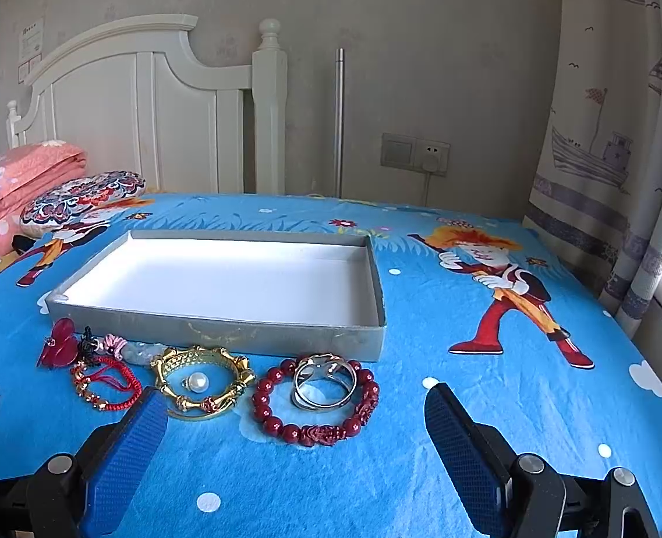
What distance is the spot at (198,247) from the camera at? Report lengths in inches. approx. 15.4 inches
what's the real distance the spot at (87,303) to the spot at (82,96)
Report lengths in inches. approx. 47.9 inches
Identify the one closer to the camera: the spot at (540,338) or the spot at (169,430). the spot at (169,430)
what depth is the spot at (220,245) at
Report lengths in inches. approx. 15.5 inches
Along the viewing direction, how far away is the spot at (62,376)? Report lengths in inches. approx. 8.3 inches
